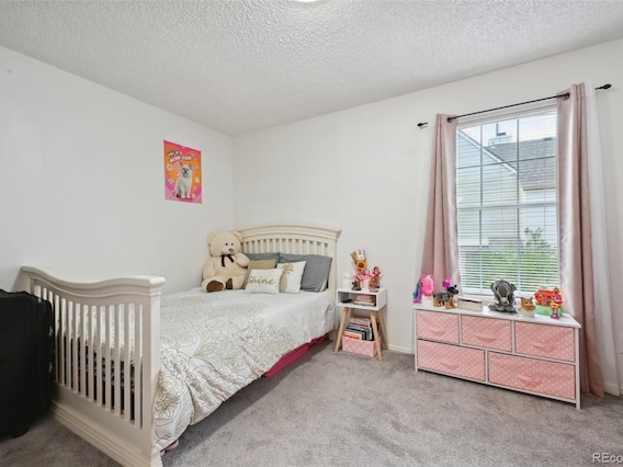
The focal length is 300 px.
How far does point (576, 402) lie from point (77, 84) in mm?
4036

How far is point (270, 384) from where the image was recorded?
7.03 ft

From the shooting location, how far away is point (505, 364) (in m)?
1.97

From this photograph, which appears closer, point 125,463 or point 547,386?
point 125,463

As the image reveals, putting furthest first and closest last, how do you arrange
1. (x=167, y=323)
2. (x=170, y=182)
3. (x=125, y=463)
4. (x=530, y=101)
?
(x=170, y=182), (x=530, y=101), (x=167, y=323), (x=125, y=463)

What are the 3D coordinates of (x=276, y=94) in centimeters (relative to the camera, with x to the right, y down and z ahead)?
(-31, -124, 265)

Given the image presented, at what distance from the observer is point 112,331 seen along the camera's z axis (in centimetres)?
171

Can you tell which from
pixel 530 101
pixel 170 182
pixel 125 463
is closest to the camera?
pixel 125 463

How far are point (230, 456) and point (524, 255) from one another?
93.7 inches

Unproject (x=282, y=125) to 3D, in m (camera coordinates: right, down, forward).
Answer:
(-0.33, -1.23, 3.38)

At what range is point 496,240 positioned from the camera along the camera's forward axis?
94.4 inches

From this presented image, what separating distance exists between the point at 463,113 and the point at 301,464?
8.75 feet

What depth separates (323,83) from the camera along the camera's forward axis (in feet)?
8.09

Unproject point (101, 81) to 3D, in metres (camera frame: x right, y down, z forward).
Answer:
(-1.67, -1.21, 2.37)

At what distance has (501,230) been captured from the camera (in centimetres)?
237

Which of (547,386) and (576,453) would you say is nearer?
(576,453)

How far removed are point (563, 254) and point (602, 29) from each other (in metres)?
1.44

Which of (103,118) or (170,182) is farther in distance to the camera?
(170,182)

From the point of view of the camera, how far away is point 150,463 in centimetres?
132

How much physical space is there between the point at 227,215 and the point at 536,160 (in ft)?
10.2

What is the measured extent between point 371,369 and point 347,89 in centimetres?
234

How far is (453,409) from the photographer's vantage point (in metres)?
1.79

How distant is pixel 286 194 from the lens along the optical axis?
11.0 feet
